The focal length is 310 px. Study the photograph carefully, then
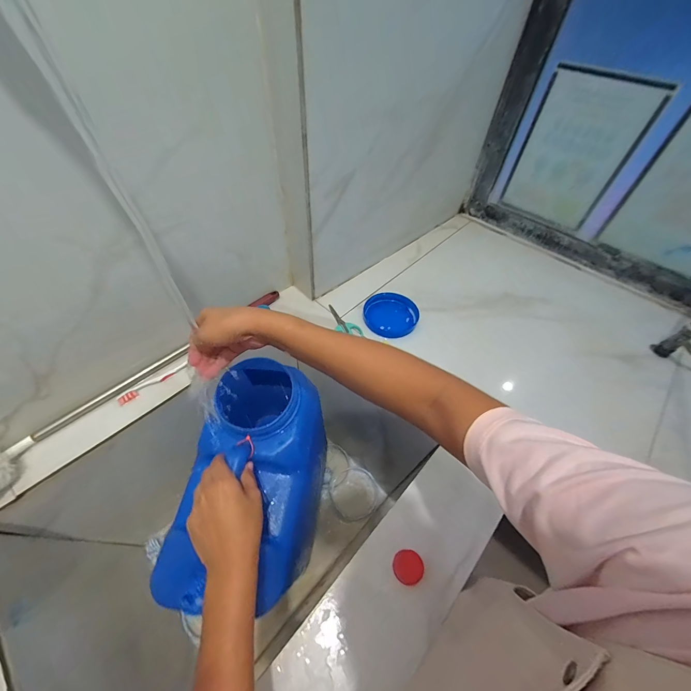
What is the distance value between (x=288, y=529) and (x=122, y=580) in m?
0.46

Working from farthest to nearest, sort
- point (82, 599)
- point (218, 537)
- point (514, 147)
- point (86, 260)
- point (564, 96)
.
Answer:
point (514, 147)
point (564, 96)
point (82, 599)
point (86, 260)
point (218, 537)

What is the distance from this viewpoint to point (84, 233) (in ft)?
1.38

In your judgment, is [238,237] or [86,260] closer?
[86,260]

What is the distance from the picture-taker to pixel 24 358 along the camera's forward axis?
0.44 metres

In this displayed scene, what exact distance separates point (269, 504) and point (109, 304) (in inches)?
15.21

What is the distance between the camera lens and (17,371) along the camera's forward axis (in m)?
0.44

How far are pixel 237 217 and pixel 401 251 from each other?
0.49 metres

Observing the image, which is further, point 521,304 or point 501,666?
point 521,304

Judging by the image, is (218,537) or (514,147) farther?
(514,147)

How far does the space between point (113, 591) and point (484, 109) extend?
4.325ft

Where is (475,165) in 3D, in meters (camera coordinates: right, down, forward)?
(0.359, -0.498, 0.856)

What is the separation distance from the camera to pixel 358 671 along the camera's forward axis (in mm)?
363

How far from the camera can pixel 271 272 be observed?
682mm

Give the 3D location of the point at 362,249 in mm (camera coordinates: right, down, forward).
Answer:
(44, -243, 779)

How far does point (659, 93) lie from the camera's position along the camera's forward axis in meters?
0.56

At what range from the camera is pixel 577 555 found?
0.19 m

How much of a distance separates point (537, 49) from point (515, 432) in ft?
2.79

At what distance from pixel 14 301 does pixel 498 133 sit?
1.03 m

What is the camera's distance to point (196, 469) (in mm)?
456

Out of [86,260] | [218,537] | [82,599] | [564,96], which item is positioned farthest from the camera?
[564,96]

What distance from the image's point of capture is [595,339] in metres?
0.74

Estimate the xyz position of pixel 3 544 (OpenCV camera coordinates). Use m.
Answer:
(-0.491, 0.286, 0.443)
